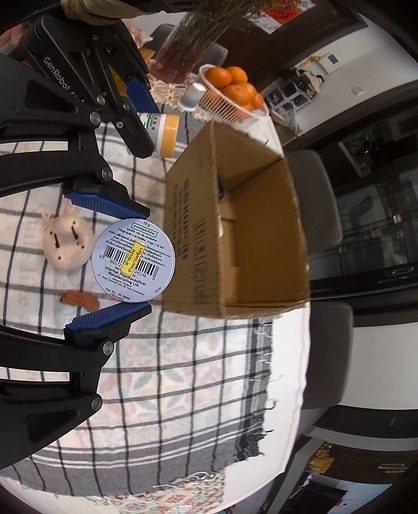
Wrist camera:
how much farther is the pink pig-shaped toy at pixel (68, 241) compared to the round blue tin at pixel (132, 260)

About 97mm.

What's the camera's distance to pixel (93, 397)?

About 60mm.

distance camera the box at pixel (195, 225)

About 204mm.

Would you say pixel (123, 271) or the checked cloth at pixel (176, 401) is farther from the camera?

The checked cloth at pixel (176, 401).

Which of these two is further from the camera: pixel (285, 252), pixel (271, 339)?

Pixel (271, 339).

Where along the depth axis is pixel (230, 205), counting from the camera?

About 375mm.

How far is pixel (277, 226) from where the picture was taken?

About 282mm.

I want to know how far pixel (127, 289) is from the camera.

About 106mm.

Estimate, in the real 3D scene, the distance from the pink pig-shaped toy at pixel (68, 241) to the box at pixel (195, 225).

About 155mm.

